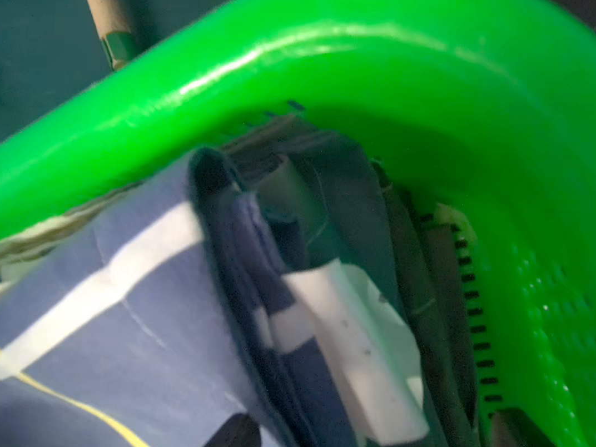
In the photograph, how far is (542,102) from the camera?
0.203 feet

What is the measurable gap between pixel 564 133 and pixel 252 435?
0.086 meters

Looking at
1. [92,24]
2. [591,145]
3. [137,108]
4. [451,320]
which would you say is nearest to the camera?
[591,145]

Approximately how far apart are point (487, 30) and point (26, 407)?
16.6cm

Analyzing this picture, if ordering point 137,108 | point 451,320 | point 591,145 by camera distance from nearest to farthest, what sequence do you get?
point 591,145 < point 137,108 < point 451,320

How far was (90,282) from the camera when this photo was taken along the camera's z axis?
10.0 cm

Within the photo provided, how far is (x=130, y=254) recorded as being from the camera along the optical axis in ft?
0.304

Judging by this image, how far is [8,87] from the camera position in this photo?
33.3 cm

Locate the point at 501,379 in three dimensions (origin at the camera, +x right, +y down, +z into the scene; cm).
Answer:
(7.4, 5.3, 12.4)

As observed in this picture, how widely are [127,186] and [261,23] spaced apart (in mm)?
67

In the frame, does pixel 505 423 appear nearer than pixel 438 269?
Yes

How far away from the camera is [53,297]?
10.8cm

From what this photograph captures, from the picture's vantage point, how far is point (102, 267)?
0.320ft

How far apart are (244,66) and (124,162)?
0.163 ft

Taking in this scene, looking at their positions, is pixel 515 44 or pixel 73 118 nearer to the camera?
pixel 515 44

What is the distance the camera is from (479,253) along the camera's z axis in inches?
4.90

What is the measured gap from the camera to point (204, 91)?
0.094 m

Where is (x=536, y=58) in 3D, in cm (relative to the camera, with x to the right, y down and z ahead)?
(4.2, -2.7, 5.9)

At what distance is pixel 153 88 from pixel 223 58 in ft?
0.069

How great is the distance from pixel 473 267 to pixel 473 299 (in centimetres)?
1.1

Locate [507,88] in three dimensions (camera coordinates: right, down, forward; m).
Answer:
(0.040, -0.024, 0.065)

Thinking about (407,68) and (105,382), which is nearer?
(407,68)

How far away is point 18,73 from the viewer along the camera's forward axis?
32.5 cm
